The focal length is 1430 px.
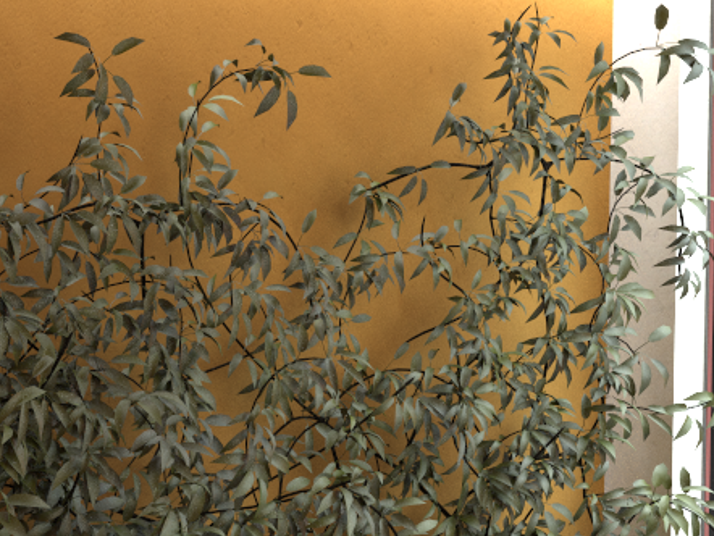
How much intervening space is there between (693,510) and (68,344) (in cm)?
179

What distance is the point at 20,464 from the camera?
2.75 meters

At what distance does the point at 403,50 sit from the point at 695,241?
2.98 ft

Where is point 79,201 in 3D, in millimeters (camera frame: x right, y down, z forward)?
(-635, -155, 3265)

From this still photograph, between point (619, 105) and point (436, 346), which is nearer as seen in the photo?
point (436, 346)

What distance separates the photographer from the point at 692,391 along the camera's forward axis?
4.03m

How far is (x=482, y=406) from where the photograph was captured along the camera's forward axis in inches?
138

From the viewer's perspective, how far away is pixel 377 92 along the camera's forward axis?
3.77m

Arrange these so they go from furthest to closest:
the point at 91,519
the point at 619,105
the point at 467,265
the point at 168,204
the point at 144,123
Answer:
the point at 619,105 → the point at 467,265 → the point at 144,123 → the point at 168,204 → the point at 91,519

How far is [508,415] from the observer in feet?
13.0

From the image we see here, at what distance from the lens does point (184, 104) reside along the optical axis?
344 cm

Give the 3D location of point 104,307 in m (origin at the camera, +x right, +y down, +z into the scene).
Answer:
(-0.54, 0.08, 3.03)

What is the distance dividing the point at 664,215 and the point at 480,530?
1.07 m

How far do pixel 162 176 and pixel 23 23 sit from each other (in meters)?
0.48

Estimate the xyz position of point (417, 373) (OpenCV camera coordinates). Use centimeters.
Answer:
(14, 24, 330)

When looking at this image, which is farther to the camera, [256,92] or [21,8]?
[256,92]

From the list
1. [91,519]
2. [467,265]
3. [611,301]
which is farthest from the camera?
[467,265]

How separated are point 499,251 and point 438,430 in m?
0.49

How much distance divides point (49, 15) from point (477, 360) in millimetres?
1474

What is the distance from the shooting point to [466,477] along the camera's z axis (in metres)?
3.57

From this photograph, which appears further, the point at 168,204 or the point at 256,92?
the point at 256,92

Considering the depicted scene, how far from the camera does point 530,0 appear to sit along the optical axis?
13.4ft

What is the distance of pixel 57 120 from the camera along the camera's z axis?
3244 mm
